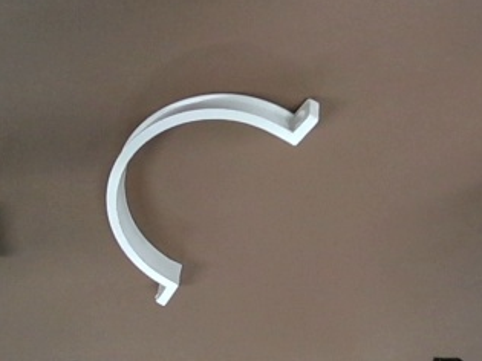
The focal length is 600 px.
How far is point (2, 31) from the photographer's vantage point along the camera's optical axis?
1.242 ft

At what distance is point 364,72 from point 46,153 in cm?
22.5

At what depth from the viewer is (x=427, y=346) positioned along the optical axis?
0.51m

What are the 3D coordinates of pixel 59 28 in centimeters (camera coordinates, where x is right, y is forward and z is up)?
(-11.2, 37.5, 9.5)

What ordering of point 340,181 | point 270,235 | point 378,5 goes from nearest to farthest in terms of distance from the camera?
point 378,5, point 340,181, point 270,235

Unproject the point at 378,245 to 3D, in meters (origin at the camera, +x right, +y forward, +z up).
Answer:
(0.107, 0.454, -0.050)

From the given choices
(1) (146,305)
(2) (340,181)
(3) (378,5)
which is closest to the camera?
(3) (378,5)

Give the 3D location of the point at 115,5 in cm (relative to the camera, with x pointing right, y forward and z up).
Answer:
(-7.6, 36.6, 10.8)

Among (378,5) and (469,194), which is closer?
(378,5)

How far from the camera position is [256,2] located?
36.0 centimetres

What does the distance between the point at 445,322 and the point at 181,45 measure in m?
0.32

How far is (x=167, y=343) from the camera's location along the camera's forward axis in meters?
0.52

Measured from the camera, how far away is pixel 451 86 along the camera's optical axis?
38.2 centimetres

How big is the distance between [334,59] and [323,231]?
0.14 m

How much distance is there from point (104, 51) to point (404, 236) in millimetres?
255

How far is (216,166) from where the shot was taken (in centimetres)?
42.3

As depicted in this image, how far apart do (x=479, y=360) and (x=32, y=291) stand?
383mm

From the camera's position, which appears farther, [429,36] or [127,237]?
[127,237]

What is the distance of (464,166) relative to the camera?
414mm

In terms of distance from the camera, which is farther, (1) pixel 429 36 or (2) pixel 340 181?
(2) pixel 340 181

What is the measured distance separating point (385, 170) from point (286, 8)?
13.8cm

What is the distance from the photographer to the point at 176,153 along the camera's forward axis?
419 millimetres

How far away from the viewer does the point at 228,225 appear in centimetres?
45.0
